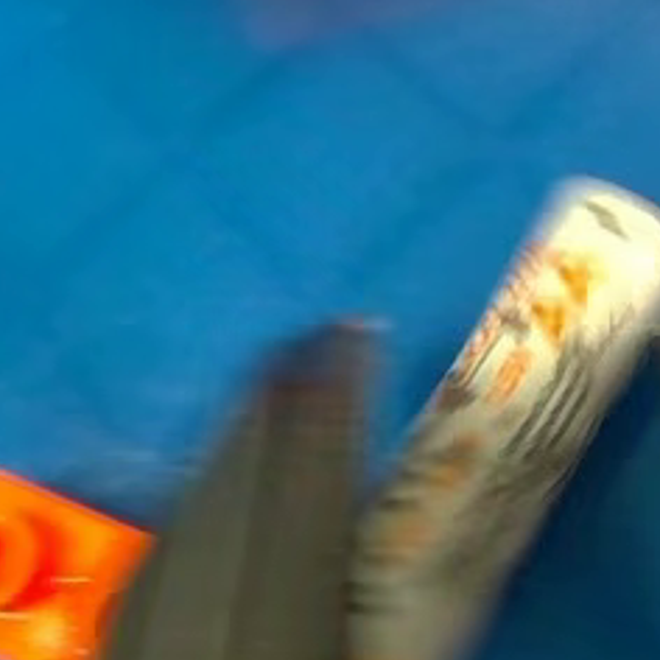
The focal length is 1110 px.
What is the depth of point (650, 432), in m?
0.11
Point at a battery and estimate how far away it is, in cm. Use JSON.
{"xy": [518, 376], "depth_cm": 10.3}
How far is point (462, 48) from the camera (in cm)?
13.4
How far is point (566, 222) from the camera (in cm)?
10.8
